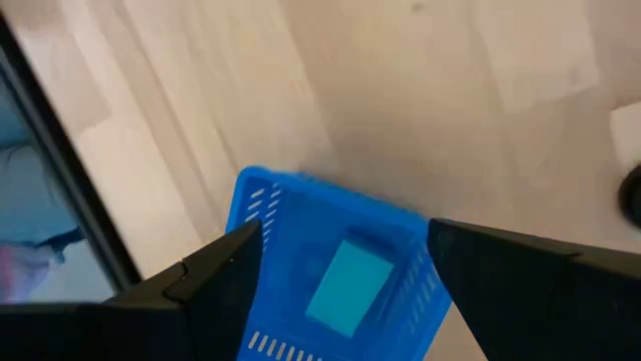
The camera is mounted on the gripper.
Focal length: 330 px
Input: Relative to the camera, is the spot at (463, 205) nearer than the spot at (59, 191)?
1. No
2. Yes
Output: 2.
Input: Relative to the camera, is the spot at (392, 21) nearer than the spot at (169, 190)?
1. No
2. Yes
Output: 2.
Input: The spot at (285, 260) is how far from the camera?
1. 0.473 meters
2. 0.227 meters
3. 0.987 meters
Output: 2.
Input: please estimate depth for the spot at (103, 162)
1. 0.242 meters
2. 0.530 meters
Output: 1.
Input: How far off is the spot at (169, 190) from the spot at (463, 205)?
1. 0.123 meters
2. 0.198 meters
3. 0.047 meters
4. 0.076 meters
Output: 2.
